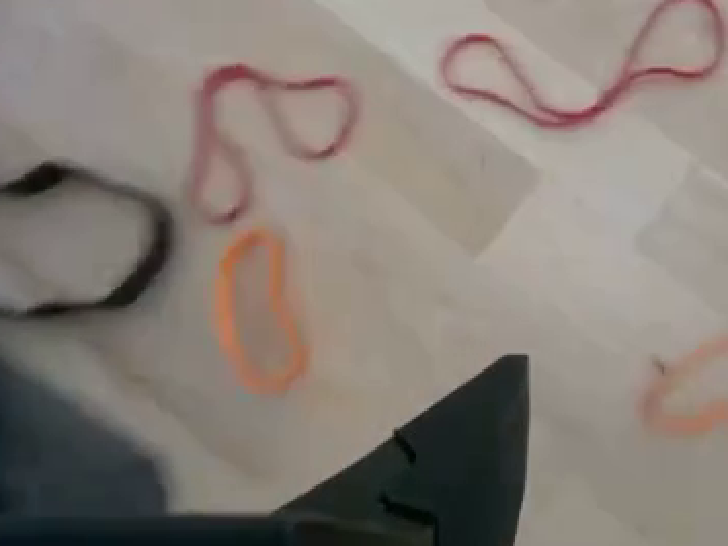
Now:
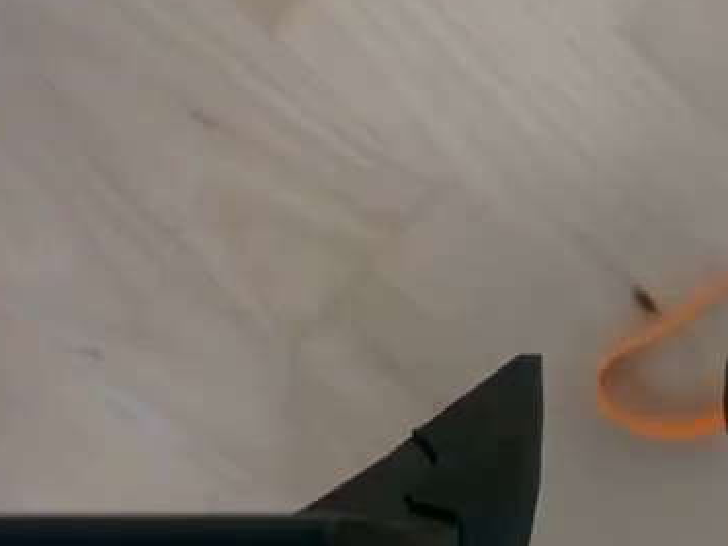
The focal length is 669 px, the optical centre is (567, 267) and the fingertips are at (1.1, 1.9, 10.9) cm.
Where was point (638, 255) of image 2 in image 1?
[649, 344]
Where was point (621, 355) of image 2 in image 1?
[651, 395]
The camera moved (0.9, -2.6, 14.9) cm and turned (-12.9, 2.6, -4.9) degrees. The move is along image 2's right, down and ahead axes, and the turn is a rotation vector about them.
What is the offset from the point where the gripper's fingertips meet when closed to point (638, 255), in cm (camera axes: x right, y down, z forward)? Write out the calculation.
Match in image 1: (649, 344)
Lens distortion: small
With the camera's turn undone = (649, 344) rotated by (12.9, -2.6, 4.9) degrees = (618, 198)
Shift in y = 198 - 255 = -57 px
Pixels from centre = 198 - 267 = -69 px
Depth = (focal length * move down - pixels from centre * move ahead) / shift = (669 * (-2.6) - (-69) * 14.9) / (-57) = (-1739.4 - (-1028.1)) / (-57) = -711.3 / (-57) = 12.5 cm
Right of the camera = (x - centre x) * depth / focal length = (638 - 567) * 12.5 / 669 = 1.3 cm
Down from the camera = (y - centre y) * depth / focal length = (255 - 267) * 12.5 / 669 = -0.2 cm
Offset = (right, down, depth) - fingertips = (1.3, -0.2, 12.5) - (1.1, 1.9, 10.9) = (0.2, -2.1, 1.6) cm
Between the fingers? no
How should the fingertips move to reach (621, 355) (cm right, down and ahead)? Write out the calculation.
Match in image 1: (651, 395)
Lens distortion: small
With the camera's turn undone = (651, 395) rotated by (12.9, -2.6, 4.9) degrees = (614, 248)
Shift in y = 248 - 355 = -107 px
Pixels from centre = 248 - 267 = -19 px
Depth = (focal length * move down - pixels from centre * move ahead) / shift = (669 * (-2.6) - (-19) * 14.9) / (-107) = (-1739.4 - (-283.1)) / (-107) = -1456.3 / (-107) = 13.6 cm
Right of the camera = (x - centre x) * depth / focal length = (621 - 567) * 13.6 / 669 = 1.1 cm
Down from the camera = (y - centre y) * depth / focal length = (355 - 267) * 13.6 / 669 = 1.8 cm
Offset = (right, down, depth) - fingertips = (1.1, 1.8, 13.6) - (1.1, 1.9, 10.9) = (0.0, -0.1, 2.7) cm
Between the fingers? no
